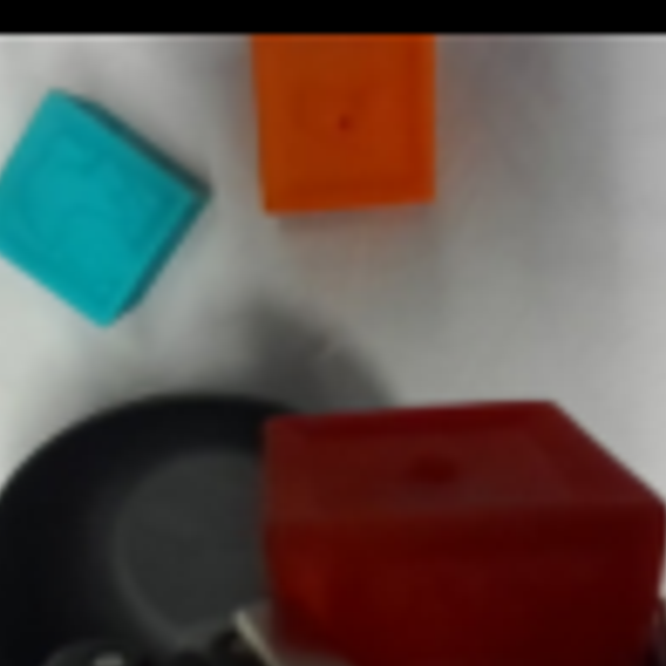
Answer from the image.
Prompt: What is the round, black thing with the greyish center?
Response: A black bowl or shallow dish

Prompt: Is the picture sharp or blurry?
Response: The picture is rather blurry, with soft edges and little fine detail.

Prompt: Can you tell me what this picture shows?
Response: Three colored blocks, teal, orange and dark red, are seen with a round black dish against a pale grey surface.

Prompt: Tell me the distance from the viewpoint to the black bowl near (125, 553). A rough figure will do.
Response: about 13 inches

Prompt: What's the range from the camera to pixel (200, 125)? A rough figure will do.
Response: about 12 inches

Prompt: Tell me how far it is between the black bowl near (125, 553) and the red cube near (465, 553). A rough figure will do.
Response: about 10 inches

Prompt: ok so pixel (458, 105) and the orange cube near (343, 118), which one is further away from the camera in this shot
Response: pixel (458, 105)

